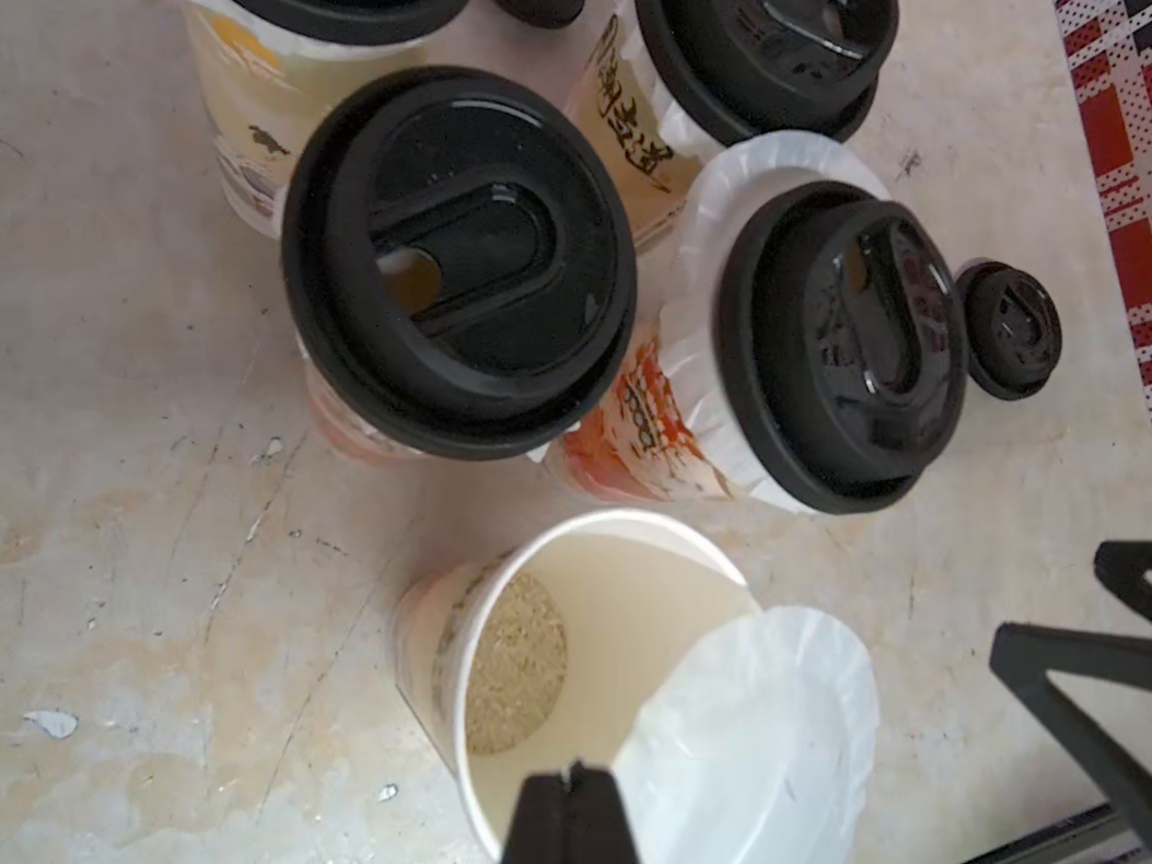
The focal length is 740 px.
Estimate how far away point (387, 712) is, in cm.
31.0
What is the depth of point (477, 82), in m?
0.17
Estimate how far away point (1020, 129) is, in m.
0.56
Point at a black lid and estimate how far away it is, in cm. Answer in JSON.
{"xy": [460, 276], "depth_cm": 16.4}
